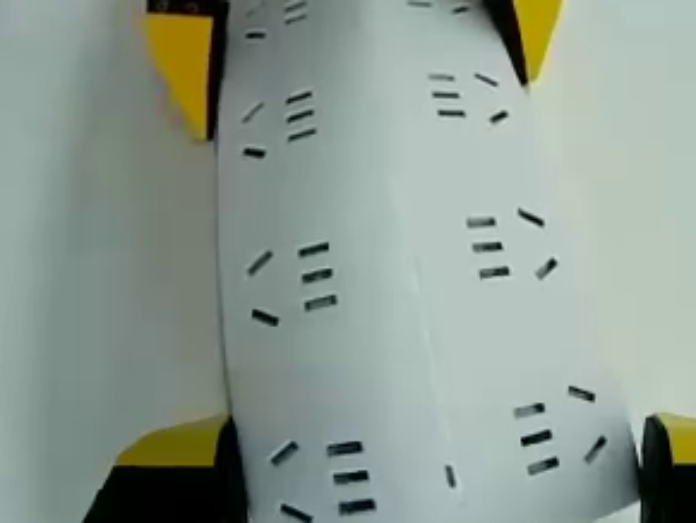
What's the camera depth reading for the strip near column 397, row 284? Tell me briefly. That's 0.109 metres.
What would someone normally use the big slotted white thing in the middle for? Plugging in electrical devices
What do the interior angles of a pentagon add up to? The interior angles of a pentagon add up to 540 degrees.
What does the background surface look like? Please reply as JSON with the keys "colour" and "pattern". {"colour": "off-white", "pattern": "plain"}
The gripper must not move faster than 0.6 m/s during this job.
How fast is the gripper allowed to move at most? The gripper may move at up to 0.6 m/s.
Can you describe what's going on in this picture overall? A long, pale object with rows of dark slots runs through the middle of the view. Yellow and black parts, probably the gripper's, reach in from both sides. The background is plain and light.
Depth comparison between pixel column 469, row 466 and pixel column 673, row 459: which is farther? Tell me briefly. I'd go with pixel column 469, row 466.
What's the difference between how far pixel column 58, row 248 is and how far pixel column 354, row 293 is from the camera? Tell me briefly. The gap is 0.047 metres.
